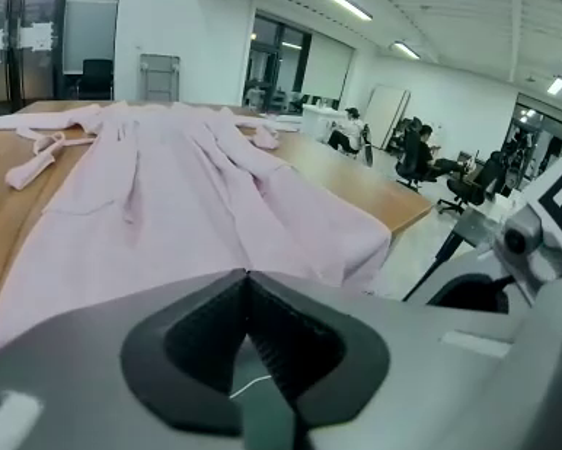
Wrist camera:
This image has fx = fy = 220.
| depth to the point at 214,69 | 10.3 ft |
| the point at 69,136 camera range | 1.1 ft |
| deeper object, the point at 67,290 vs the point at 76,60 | the point at 76,60 |
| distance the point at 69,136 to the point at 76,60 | 12.6 ft |
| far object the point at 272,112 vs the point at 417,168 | the point at 272,112 |
